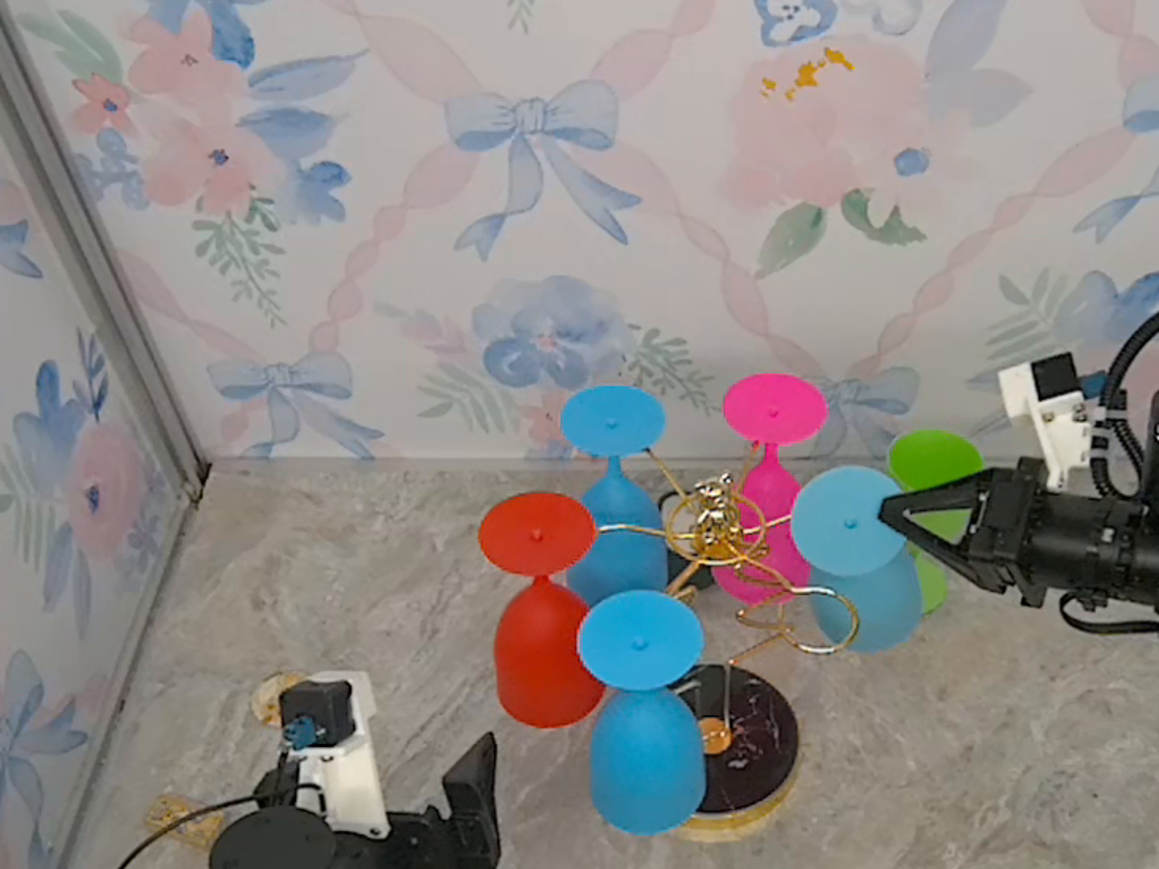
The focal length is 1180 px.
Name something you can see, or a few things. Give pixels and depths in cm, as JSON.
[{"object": "red wine glass", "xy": [537, 535], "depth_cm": 77.3}]
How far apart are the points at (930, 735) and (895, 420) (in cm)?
36.3
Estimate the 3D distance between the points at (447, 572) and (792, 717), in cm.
36.9
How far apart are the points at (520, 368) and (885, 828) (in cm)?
56.8
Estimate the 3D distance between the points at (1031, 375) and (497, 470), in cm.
65.1
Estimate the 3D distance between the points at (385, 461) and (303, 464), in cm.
8.6
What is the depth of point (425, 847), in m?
0.664
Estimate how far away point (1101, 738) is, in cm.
103.0
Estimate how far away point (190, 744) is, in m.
1.030
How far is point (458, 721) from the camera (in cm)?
104.3
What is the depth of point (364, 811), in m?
0.647
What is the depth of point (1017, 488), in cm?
67.0
